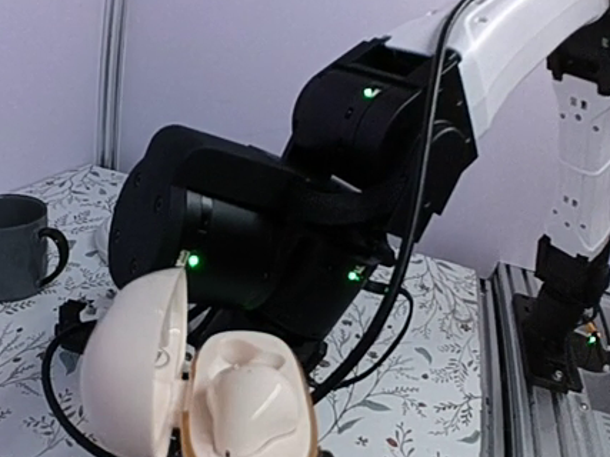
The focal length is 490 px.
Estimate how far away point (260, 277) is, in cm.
19.7
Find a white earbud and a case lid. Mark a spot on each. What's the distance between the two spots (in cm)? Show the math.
White earbud: pixel (253, 403), depth ≈ 7.0 cm
Case lid: pixel (132, 386), depth ≈ 6.5 cm
Offset in the image plane ≈ 1.8 cm
Depth offset = 7.0 - 6.5 = 0.5 cm
Total distance = √(offset in the image plane² + depth offset²) = √(1.8² + 0.5²) = 1.9 cm
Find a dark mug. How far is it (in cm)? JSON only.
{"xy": [15, 254], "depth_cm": 43.6}
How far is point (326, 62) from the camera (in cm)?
71.5
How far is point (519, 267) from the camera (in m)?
0.695
